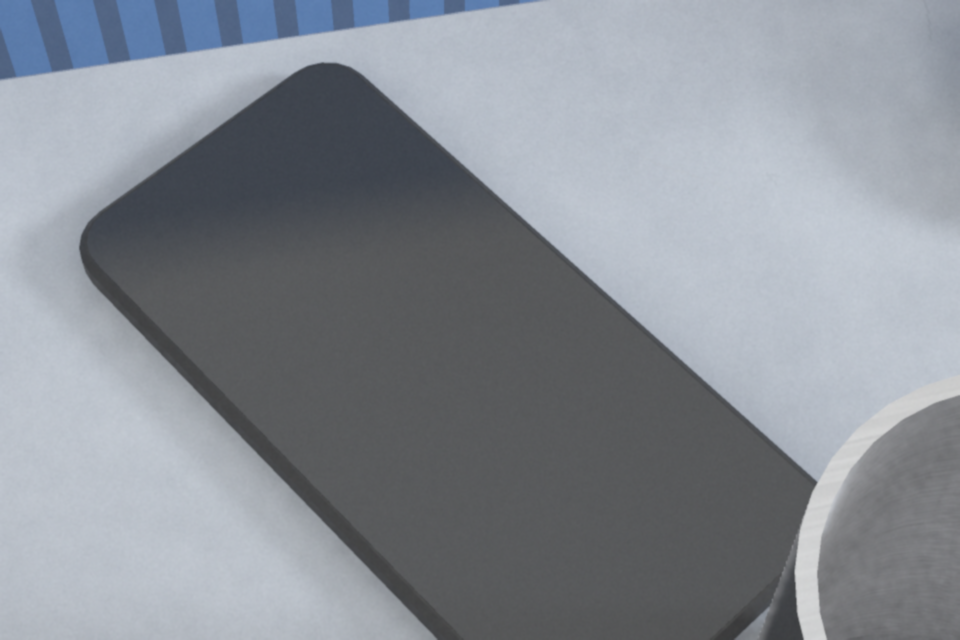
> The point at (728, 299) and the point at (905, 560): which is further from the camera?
That's the point at (728, 299).
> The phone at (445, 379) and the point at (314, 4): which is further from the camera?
That's the point at (314, 4).
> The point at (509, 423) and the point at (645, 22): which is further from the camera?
That's the point at (645, 22).
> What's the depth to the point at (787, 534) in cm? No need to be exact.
The point at (787, 534) sits about 37 cm away.
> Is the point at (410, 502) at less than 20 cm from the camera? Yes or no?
no
